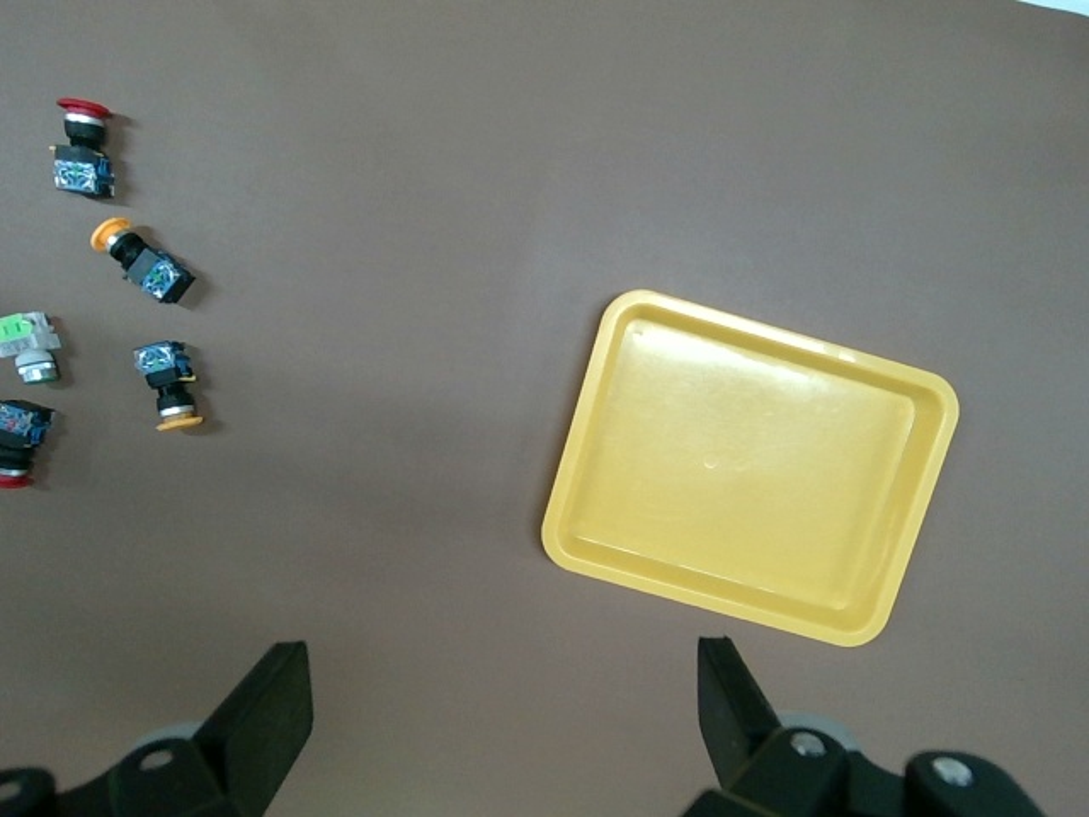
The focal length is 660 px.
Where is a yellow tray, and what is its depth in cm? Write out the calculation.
Location: (751, 467)
Edge pixels: (574, 420), (921, 519)
Size in pixels = sqrt((921 - 574)^2 + (519 - 420)^2) = 361 px
Physical size: about 33.0 cm
Distance = focal length * physical size / size in pixels = 660 * 33.0 / 361 = 60.3 cm
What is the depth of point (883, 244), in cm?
59.8
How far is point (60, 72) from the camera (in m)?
0.59
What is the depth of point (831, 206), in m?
0.60
